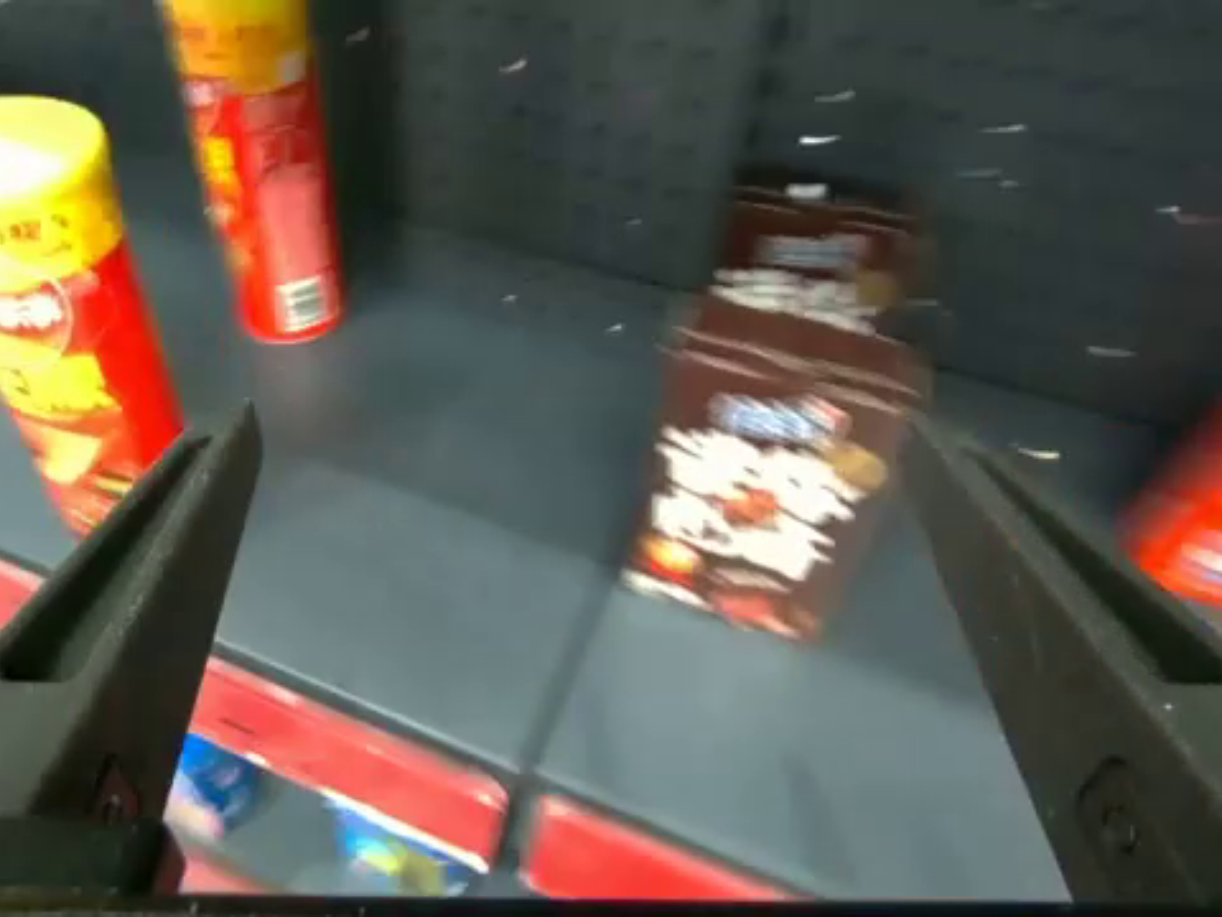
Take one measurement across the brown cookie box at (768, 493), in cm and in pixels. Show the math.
Physical size ≈ 14.2 cm
Edges: (737, 622), (811, 322)
Apparent size = √((811 - 737)² + (622 - 322)²) = 309 px
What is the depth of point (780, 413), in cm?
35.0
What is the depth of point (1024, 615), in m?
0.091
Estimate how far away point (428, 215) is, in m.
0.582
